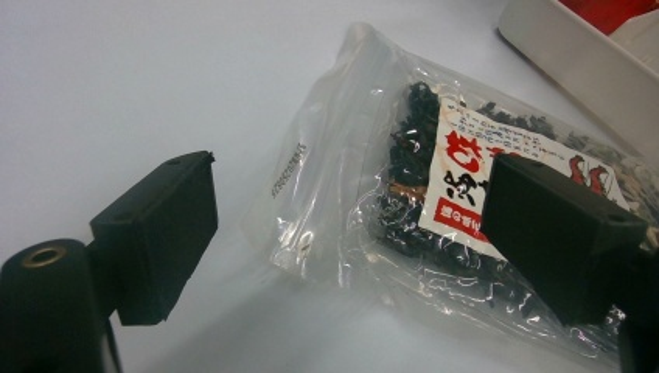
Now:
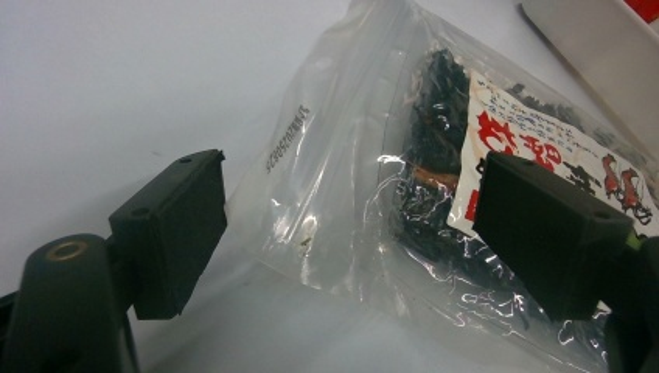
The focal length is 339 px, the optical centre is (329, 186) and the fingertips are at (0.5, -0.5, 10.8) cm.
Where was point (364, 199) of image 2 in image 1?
[347, 211]
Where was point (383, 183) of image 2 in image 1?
[362, 197]
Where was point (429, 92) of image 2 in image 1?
[406, 120]
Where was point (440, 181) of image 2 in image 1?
[411, 192]
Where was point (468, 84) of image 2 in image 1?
[438, 110]
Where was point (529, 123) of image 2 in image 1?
[496, 136]
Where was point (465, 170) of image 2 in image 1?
[433, 181]
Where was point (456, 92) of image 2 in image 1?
[426, 118]
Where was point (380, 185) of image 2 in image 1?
[359, 199]
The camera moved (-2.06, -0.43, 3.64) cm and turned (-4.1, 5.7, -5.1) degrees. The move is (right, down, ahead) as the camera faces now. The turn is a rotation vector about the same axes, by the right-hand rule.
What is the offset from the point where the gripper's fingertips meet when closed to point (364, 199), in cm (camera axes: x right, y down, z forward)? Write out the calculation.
Match in image 1: (347, 211)
Lens distortion: small
With the camera's turn undone = (347, 211) rotated by (4.1, -5.7, 5.1) degrees = (312, 187)
Disparity in x = 312 - 364 = -52 px
Pixels from centre = 312 - 329 = -17 px
Depth = (focal length × move right - pixels from centre × move ahead) / disparity = (339 × (-2.06) - (-17) × 3.64) / (-52) = (-698.34 - (-61.88)) / (-52) = -636.46 / (-52) = 12.2 cm
Right of the camera = (x - centre x) × depth / focal length = (364 - 329) × 12.2 / 339 = 1.3 cm
Down from the camera = (y - centre y) × depth / focal length = (199 - 186) × 12.2 / 339 = 0.5 cm
Offset = (right, down, depth) - fingertips = (1.3, 0.5, 12.2) - (0.5, -0.5, 10.8) = (0.8, 1.0, 1.4) cm
Between the fingers? maybe
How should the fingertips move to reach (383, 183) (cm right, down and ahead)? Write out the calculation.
Match in image 1: (362, 197)
Lens distortion: small
With the camera's turn undone = (362, 197) rotated by (4.1, -5.7, 5.1) degrees = (328, 174)
Disparity in x = 328 - 383 = -55 px
Pixels from centre = 328 - 329 = -1 px
Depth = (focal length × move right - pixels from centre × move ahead) / disparity = (339 × (-2.06) - (-1) × 3.64) / (-55) = (-698.34 - (-3.64)) / (-55) = -694.7 / (-55) = 12.6 cm
Right of the camera = (x - centre x) × depth / focal length = (383 - 329) × 12.6 / 339 = 2.0 cm
Down from the camera = (y - centre y) × depth / focal length = (183 - 186) × 12.6 / 339 = -0.1 cm
Offset = (right, down, depth) - fingertips = (2.0, -0.1, 12.6) - (0.5, -0.5, 10.8) = (1.5, 0.4, 1.8) cm
Between the fingers? no
